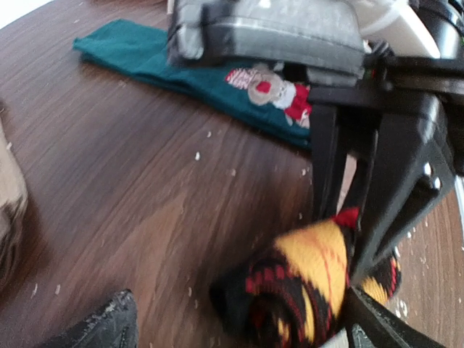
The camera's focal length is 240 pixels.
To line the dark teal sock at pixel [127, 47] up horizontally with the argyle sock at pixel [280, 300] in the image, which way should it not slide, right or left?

left

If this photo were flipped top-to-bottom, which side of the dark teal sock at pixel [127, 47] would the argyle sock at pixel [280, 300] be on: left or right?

right

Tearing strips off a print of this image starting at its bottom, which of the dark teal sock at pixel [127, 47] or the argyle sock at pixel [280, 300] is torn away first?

the argyle sock

